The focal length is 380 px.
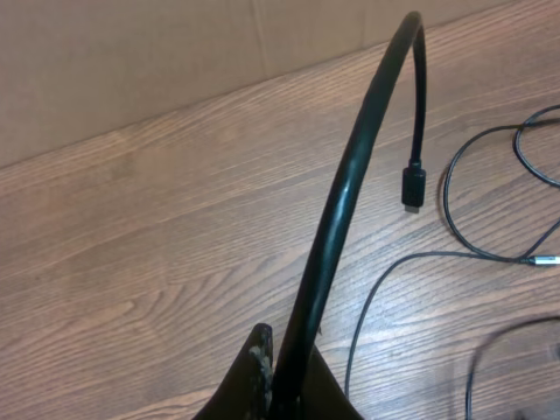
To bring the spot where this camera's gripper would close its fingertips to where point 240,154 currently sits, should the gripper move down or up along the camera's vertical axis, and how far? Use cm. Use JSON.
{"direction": "up", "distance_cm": 11.0}

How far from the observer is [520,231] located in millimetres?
443

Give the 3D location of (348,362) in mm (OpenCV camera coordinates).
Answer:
(76, 169, 419)

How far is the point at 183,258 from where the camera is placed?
0.48 m

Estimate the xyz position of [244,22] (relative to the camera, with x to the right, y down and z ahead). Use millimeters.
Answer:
(-43, -229, 463)

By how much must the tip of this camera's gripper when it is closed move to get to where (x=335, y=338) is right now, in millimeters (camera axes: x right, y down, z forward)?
(62, 113, 334)

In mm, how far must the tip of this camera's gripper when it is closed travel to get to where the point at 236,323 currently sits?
371

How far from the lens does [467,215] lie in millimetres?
458

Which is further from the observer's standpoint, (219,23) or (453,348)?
(219,23)

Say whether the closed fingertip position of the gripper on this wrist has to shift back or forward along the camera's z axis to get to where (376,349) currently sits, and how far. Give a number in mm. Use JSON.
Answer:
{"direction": "forward", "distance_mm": 325}

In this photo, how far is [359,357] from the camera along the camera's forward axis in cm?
42.0

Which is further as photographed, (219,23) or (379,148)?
(379,148)

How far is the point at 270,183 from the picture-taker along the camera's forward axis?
50.4 cm

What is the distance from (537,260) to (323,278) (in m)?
0.45

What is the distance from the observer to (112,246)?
50.1 cm

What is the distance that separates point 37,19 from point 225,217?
29.2 cm

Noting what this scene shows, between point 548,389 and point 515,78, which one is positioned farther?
point 515,78

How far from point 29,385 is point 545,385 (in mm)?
582

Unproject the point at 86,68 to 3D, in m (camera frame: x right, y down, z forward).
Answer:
(-0.233, -0.171, 0.459)

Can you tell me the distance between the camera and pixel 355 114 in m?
0.52

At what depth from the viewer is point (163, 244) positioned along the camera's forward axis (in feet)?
1.62

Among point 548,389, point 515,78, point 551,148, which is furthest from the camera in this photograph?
point 515,78

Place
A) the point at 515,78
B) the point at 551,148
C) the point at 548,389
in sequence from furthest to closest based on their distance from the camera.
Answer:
the point at 515,78 → the point at 551,148 → the point at 548,389

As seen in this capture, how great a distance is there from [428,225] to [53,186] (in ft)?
1.69

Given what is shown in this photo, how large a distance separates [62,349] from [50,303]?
2.40 inches

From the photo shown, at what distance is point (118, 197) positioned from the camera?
1.721 feet

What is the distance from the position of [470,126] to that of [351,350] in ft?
1.07
